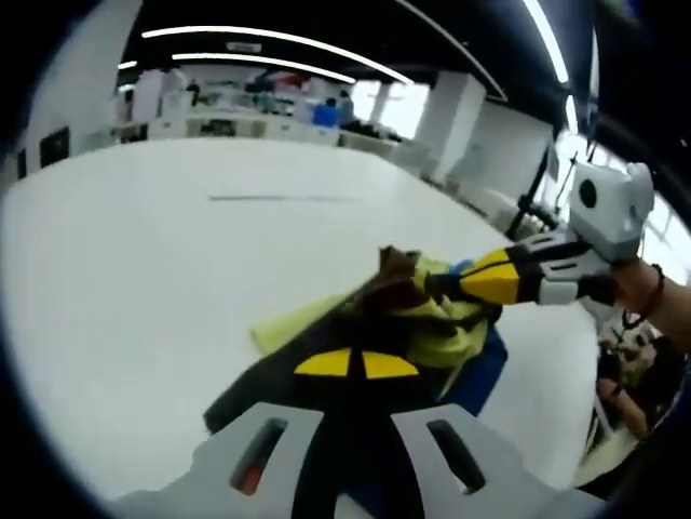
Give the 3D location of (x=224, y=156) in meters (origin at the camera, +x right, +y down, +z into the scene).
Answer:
(-0.344, -0.258, 0.499)

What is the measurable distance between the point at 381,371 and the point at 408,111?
5.844m

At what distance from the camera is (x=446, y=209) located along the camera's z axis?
614mm

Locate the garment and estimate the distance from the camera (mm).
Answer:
[432,324], 140 mm

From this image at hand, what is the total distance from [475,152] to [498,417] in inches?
203.47

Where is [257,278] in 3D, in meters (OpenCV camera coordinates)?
(-0.092, 0.023, 0.204)

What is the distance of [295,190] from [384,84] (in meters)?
6.451

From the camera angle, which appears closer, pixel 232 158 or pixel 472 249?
pixel 472 249

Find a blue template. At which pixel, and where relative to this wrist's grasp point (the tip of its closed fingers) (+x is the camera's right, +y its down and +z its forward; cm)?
[488, 369], offset (13.6, 6.4, 5.3)

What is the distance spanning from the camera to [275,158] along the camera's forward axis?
574 mm

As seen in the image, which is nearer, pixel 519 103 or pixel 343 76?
pixel 519 103

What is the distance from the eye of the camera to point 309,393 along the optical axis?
0.071 metres

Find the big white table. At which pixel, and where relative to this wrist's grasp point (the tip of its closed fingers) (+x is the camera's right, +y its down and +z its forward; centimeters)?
[161,270], offset (-18.6, -3.4, 4.1)

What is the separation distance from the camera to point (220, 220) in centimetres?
26.5

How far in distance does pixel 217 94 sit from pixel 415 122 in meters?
4.936

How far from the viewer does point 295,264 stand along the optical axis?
238mm

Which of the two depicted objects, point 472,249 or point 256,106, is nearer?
point 472,249

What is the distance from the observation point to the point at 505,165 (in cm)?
361.9

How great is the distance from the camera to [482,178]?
4.042 meters

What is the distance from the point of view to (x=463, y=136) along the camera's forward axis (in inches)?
144.07
